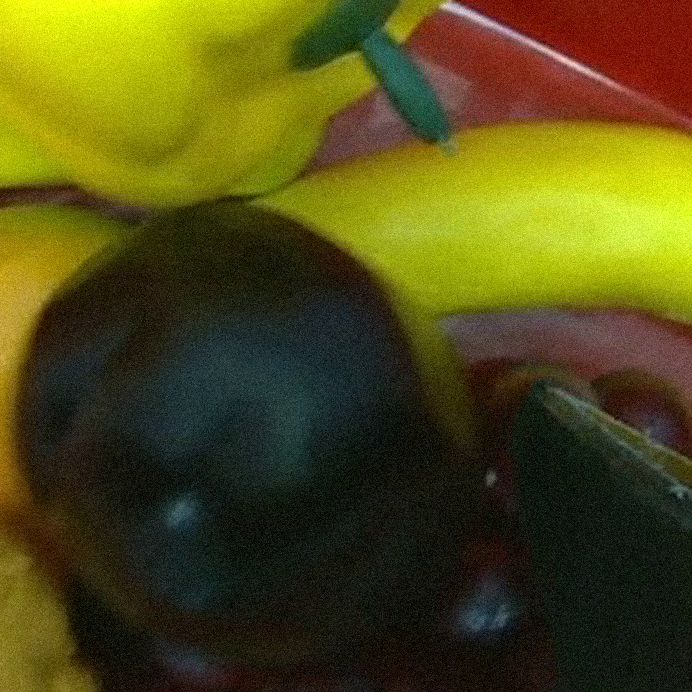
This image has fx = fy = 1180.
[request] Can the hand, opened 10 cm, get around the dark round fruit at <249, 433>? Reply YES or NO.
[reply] YES
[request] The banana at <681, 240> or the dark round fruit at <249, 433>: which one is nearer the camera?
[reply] the dark round fruit
